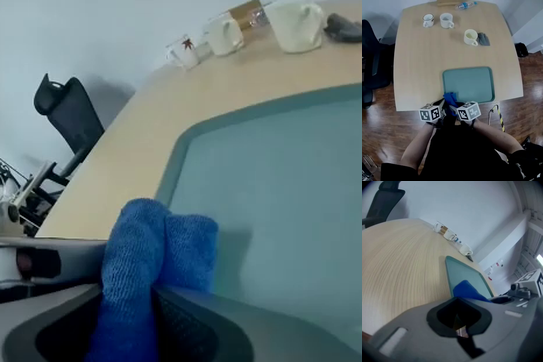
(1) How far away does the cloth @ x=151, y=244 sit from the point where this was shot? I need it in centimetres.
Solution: 11.1 cm
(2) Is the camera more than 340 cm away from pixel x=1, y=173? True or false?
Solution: False
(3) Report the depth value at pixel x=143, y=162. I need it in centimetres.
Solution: 28.4 cm
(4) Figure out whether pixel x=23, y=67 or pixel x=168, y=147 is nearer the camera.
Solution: Pixel x=168, y=147
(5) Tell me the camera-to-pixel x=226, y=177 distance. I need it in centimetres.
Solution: 17.7 cm
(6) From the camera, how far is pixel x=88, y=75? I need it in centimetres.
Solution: 93.0 cm
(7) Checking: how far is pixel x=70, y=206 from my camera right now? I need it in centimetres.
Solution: 32.6 cm
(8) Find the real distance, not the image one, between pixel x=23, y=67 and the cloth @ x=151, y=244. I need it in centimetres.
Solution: 160.2 cm
